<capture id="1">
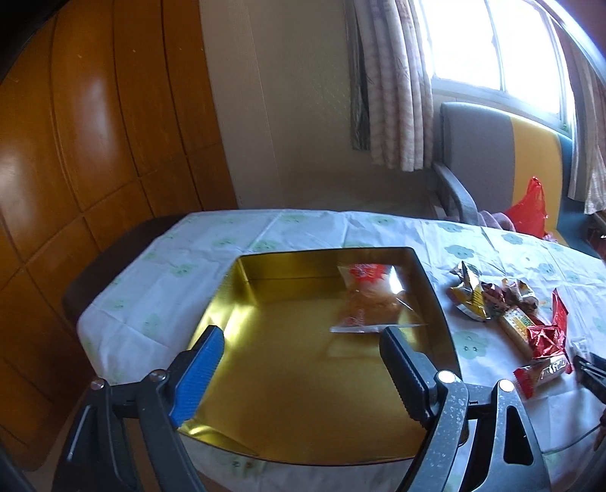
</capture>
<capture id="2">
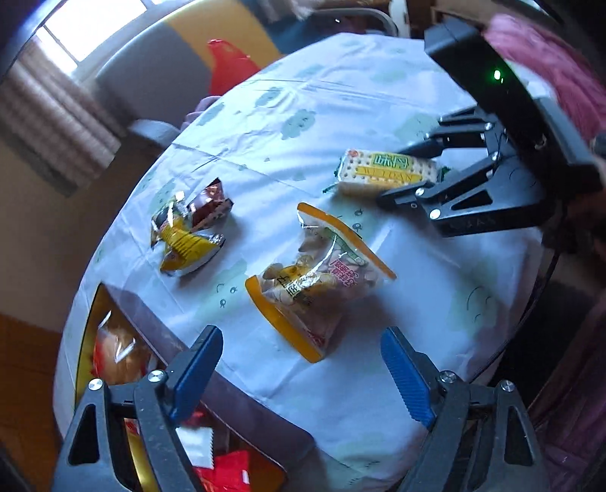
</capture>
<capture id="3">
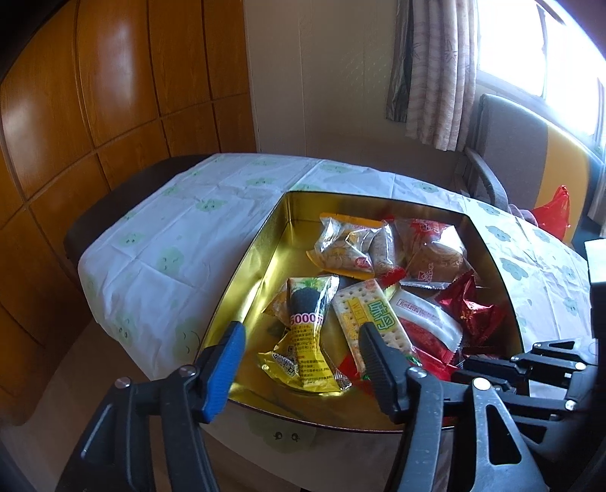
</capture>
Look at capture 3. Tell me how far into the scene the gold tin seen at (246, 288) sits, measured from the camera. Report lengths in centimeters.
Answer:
23.7
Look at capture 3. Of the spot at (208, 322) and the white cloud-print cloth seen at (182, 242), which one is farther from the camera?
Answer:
white cloud-print cloth seen at (182, 242)
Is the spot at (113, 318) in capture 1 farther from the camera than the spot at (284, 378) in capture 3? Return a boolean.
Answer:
True
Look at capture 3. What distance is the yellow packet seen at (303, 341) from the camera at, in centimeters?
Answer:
17.1
